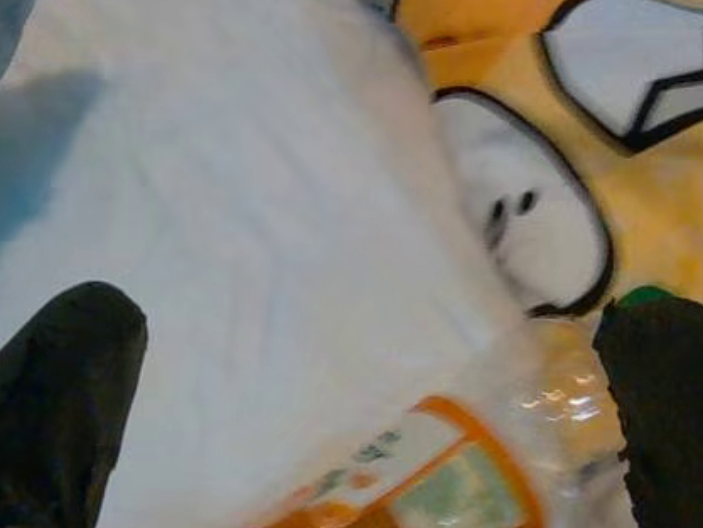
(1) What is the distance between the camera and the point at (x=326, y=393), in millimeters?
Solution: 254mm
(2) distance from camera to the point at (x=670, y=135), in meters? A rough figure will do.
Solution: 0.25m
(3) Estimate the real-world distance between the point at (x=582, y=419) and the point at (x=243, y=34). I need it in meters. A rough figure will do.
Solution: 0.31m
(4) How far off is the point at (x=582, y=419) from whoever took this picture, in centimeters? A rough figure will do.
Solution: 21cm
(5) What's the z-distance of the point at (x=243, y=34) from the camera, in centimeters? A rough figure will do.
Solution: 42cm
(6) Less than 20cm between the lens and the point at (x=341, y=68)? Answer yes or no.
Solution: No
